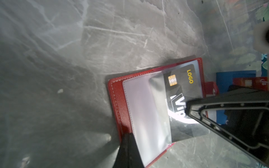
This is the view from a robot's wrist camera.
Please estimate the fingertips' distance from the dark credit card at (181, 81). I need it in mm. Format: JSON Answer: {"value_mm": 94}
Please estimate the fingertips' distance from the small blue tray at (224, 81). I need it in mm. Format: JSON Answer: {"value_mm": 228}
